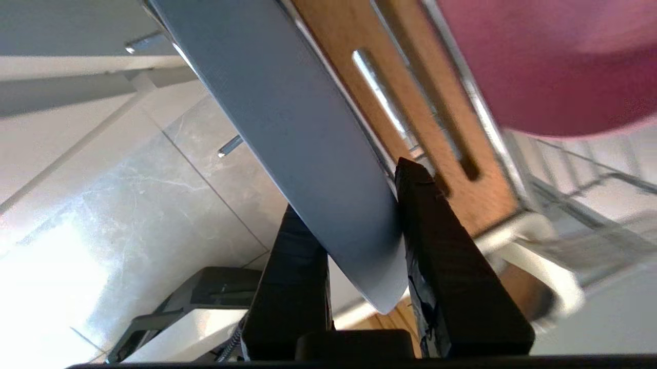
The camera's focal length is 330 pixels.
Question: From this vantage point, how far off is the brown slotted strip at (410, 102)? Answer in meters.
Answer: Around 0.172 meters.

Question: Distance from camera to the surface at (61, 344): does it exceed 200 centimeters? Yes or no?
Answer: No.

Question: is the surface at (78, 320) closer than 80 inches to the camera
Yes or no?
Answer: Yes.

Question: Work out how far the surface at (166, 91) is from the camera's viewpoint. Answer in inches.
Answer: Around 13.9 inches.

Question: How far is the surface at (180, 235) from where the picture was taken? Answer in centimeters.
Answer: Around 83.9 centimeters.

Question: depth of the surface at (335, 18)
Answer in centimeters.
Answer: Around 16.3 centimeters.

